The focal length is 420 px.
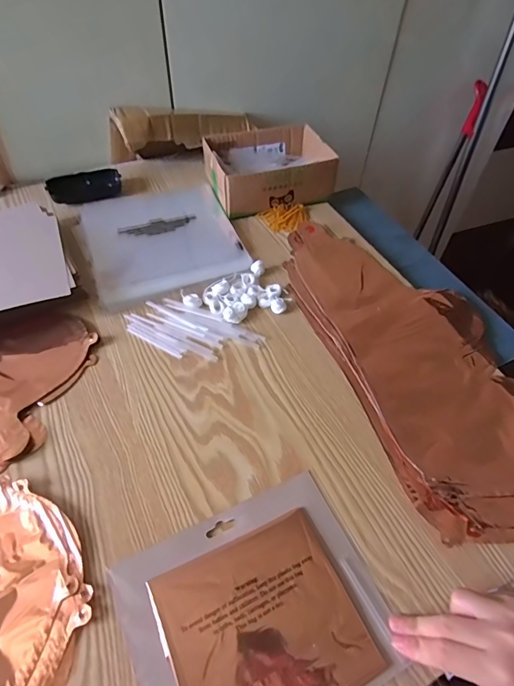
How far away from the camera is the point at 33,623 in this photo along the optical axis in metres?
0.324

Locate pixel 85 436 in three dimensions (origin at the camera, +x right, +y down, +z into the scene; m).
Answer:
(-0.174, 0.095, 0.427)

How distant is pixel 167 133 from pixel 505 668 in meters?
0.777

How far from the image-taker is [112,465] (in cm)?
41.0

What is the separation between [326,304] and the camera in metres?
0.545

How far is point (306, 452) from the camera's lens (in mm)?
423

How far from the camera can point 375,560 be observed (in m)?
0.364

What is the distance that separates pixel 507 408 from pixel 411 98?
931 mm

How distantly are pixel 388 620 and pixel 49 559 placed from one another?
280 mm

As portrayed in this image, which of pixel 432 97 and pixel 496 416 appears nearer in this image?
pixel 496 416

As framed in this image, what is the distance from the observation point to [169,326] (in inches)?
20.18

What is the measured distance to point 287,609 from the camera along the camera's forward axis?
332 millimetres

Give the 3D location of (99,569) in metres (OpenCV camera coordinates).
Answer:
(-0.131, 0.188, 0.349)

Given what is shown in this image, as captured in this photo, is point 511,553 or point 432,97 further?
point 432,97

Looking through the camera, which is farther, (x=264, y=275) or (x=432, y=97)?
(x=432, y=97)

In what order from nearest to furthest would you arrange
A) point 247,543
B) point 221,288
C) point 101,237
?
point 247,543, point 221,288, point 101,237

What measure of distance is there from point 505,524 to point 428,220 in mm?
1043

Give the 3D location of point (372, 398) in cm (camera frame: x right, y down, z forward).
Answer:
(12.7, 6.1, 46.2)

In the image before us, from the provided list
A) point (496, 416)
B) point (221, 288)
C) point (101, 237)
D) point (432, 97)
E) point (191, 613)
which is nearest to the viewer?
point (191, 613)

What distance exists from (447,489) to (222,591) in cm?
22.8

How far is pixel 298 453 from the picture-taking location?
1.385 ft

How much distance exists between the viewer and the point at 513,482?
0.409m

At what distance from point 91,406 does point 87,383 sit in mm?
30
